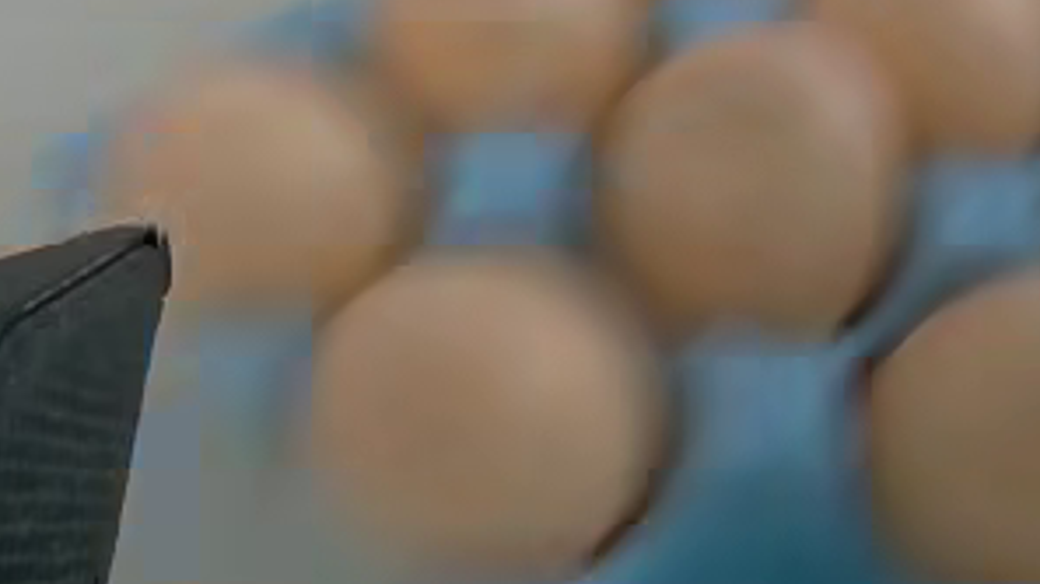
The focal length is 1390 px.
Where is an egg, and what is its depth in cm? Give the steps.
Location: (484, 389)
Endpoints: (309, 417), (663, 417)
Size in pixels = 663 - 309 = 354 px
True size: about 4.0 cm
Distance = focal length * true size / size in pixels = 1390 * 4.0 / 354 = 15.7 cm
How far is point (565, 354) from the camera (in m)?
0.15
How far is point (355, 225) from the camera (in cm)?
17.4
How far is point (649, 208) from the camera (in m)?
0.17
